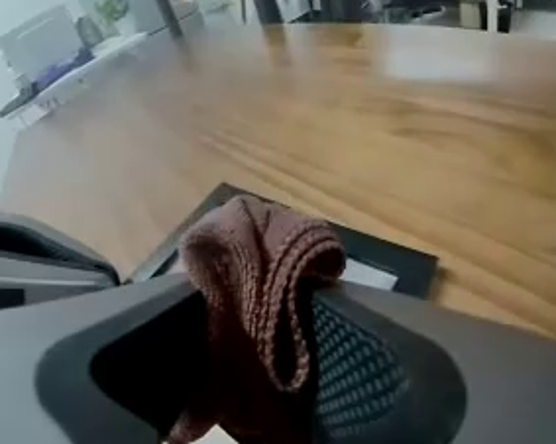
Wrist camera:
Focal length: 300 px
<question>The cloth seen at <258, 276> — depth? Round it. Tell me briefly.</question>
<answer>Roughly 10 cm from the viewpoint.</answer>
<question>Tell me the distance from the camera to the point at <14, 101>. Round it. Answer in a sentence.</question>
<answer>I'd estimate 76 cm.</answer>
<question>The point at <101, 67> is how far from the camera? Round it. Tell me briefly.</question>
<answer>Approximately 89 cm.</answer>
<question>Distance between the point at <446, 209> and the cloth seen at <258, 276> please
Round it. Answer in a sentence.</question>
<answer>My estimate is 13 cm.</answer>
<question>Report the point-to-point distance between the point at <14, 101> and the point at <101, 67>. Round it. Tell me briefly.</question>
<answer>Straight line: 35 cm.</answer>
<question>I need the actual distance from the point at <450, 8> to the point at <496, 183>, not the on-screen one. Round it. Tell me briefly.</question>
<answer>approx 308 cm</answer>
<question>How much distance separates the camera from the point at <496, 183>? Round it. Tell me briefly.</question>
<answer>Approximately 16 cm.</answer>
